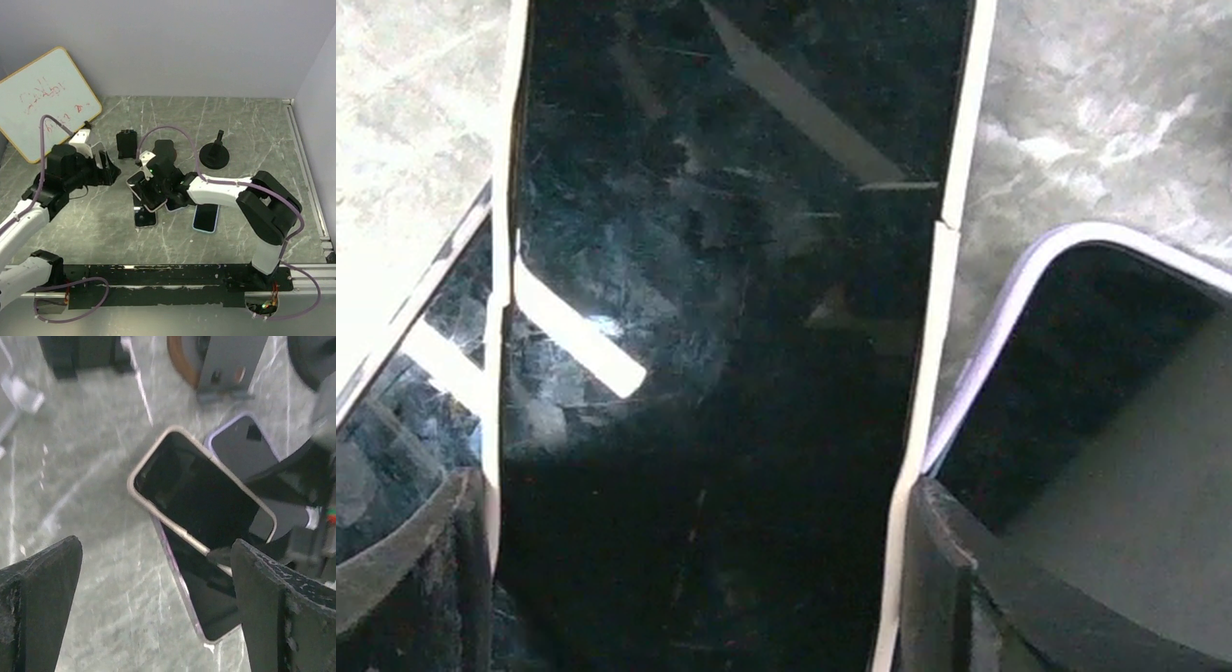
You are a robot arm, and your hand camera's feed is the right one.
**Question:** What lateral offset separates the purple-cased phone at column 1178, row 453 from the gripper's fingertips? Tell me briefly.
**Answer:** Looks like 83 mm right.

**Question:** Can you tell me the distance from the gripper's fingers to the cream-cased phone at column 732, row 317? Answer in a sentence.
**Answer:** It's 33 mm.

